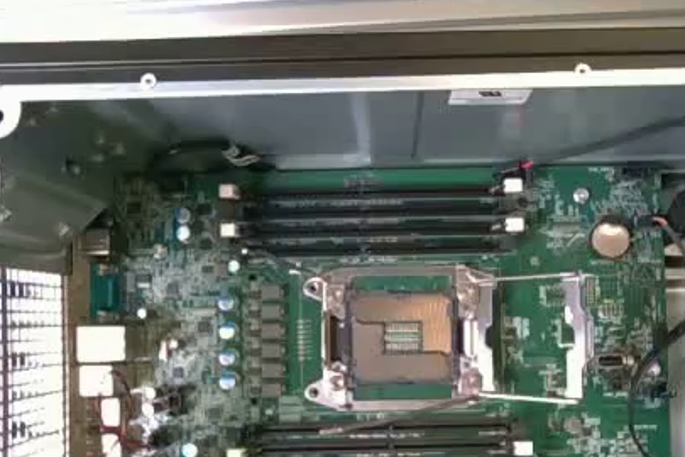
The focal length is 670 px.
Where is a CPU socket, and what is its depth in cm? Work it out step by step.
Position in the image: (406, 347)
Opposite edges: (322, 338), (487, 338)
Span in pixels = 487 - 322 = 165 px
Actual span ≈ 8.7 cm
Distance = focal length * actual span / span in pixels = 670 * 8.7 / 165 = 35.3 cm
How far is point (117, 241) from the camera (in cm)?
34.7
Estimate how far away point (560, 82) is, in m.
0.211
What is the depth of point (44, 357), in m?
0.304
